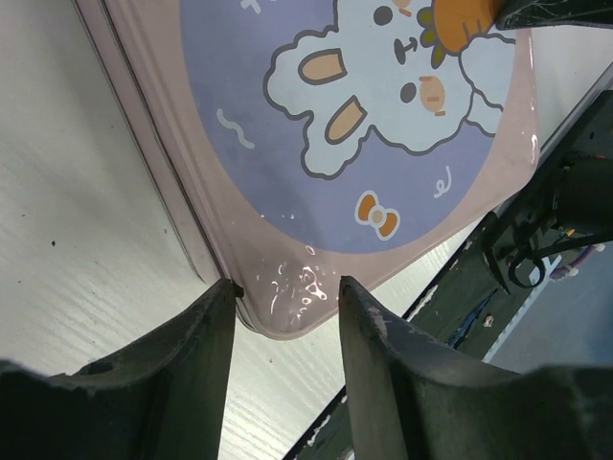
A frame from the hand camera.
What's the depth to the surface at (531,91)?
213 mm.
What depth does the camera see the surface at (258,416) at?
252 mm.
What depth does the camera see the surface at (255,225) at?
144 mm.
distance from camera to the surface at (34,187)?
159 mm.
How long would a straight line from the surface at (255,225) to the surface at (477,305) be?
269 mm.
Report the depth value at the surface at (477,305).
350 mm.
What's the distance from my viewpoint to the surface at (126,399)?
47 mm.
